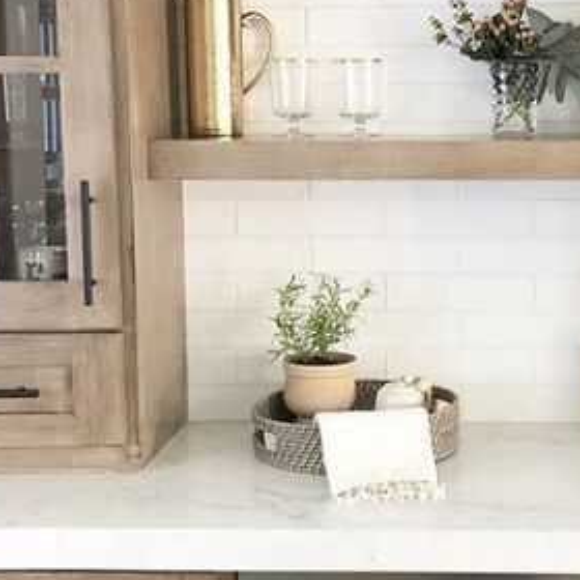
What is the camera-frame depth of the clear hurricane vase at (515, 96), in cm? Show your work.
Edge pixels: (517, 58), (517, 134)
Physical size parallel to the image plane ~ 13.7 cm
Apparent size = 134 - 58 = 76 px
Focal length ~ 1280 px
Distance = focal length * physical size / apparent size = 1280 * 13.7 / 76 = 230.7 cm
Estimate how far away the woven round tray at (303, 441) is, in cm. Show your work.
Edge pixels: (253, 437), (460, 415)
Physical size parallel to the image plane ~ 36.1 cm
Apparent size = sqrt((460 - 253)**2 + (437 - 415)**2) = 208 px
Distance = focal length * physical size / apparent size = 1280 * 36.1 / 208 = 222.2 cm
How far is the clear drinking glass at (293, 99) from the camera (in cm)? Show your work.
Edge pixels: (292, 56), (292, 132)
Physical size parallel to the image plane ~ 13.7 cm
Apparent size = 132 - 56 = 76 px
Distance = focal length * physical size / apparent size = 1280 * 13.7 / 76 = 230.7 cm
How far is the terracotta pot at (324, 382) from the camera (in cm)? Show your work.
Edge pixels: (282, 385), (356, 385)
Physical size parallel to the image plane ~ 13.1 cm
Apparent size = 356 - 282 = 74 px
Distance = focal length * physical size / apparent size = 1280 * 13.1 / 74 = 226.6 cm
